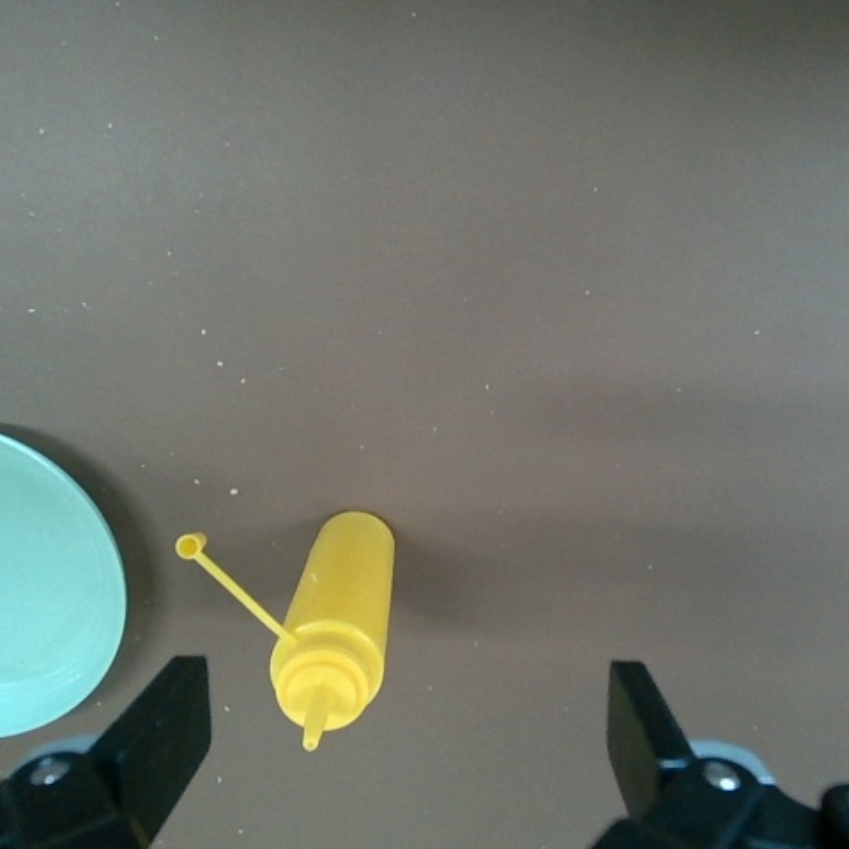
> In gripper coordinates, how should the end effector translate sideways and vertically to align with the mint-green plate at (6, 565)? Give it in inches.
left 10.3 in; down 2.0 in
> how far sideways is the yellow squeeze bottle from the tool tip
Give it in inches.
left 1.6 in
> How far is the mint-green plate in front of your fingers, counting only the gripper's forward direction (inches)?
9.6 in
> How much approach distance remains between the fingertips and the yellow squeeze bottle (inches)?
4.2 in
